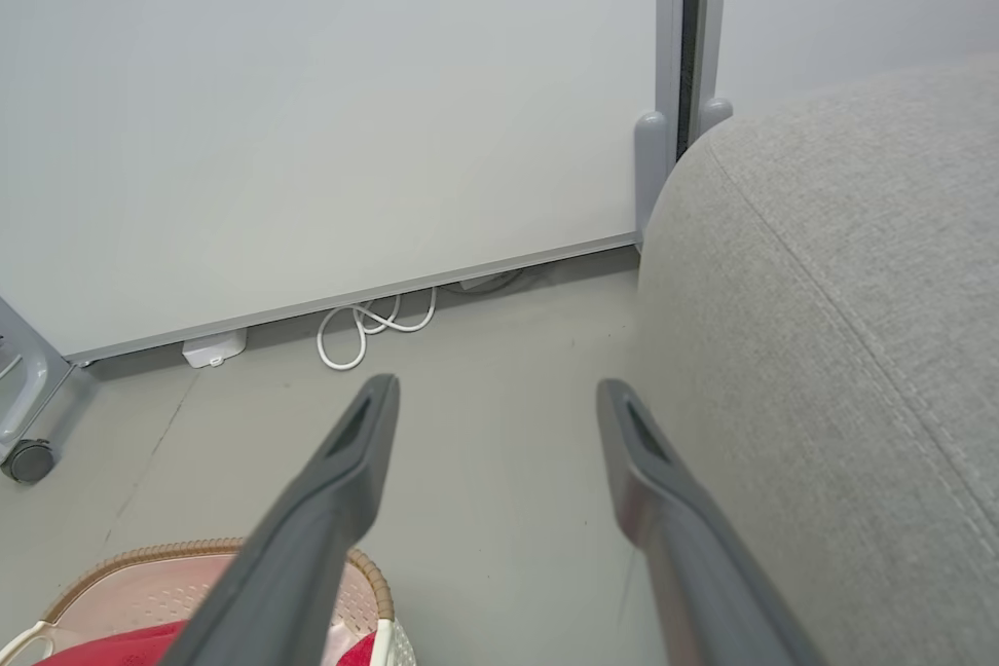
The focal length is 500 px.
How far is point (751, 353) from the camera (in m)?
0.239
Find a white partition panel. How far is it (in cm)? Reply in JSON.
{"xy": [259, 154], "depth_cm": 59.8}
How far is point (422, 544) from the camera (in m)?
0.533
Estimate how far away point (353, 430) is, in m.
0.092
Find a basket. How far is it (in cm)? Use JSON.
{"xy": [157, 555], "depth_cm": 39.5}
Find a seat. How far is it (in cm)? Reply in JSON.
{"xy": [927, 360], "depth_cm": 16.8}
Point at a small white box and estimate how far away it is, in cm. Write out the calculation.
Position in the image: (213, 348)
Edge pixels: (184, 357), (245, 343)
Size in pixels = √((245 - 184)² + (357 - 343)²) = 63 px
Actual size ≈ 9.9 cm
Depth = focal length · actual size / size in pixels = 500 · 9.9 / 63 = 78.6 cm
